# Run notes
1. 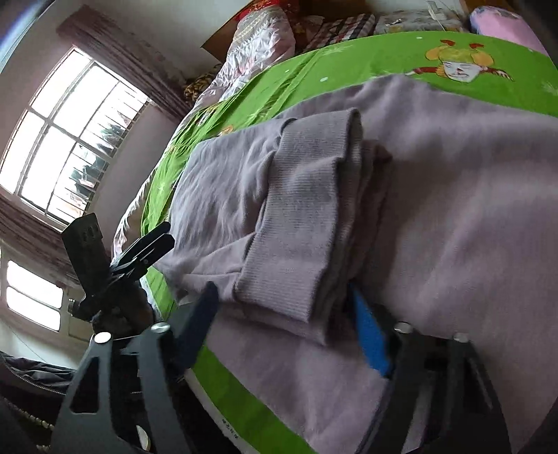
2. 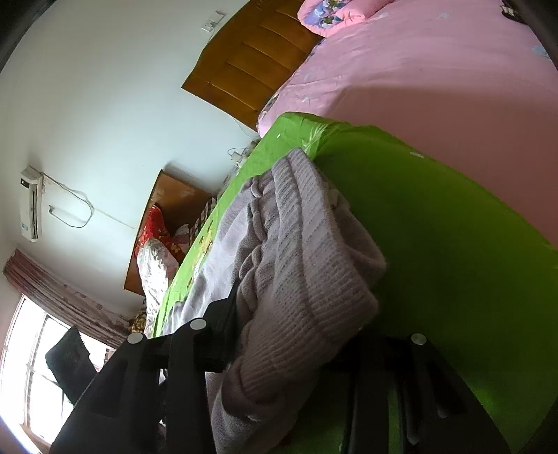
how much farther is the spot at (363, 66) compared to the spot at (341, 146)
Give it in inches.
8.5 inches.

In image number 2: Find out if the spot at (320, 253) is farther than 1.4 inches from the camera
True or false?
True.

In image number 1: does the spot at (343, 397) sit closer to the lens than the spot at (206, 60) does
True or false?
True.

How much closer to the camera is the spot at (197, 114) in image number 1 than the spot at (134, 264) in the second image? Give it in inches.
48.0 inches.

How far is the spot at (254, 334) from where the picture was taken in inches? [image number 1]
6.4 inches.

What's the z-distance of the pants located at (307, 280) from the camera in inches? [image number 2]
2.9 inches.

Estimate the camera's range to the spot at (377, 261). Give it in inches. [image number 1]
5.0 inches.

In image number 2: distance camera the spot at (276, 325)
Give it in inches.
2.8 inches.

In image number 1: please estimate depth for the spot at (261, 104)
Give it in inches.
14.2 inches.

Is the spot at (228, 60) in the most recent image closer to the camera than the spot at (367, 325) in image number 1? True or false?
False.

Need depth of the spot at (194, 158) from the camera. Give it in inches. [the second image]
57.9 inches.

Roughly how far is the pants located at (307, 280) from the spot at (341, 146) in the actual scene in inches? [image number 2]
6.7 inches.

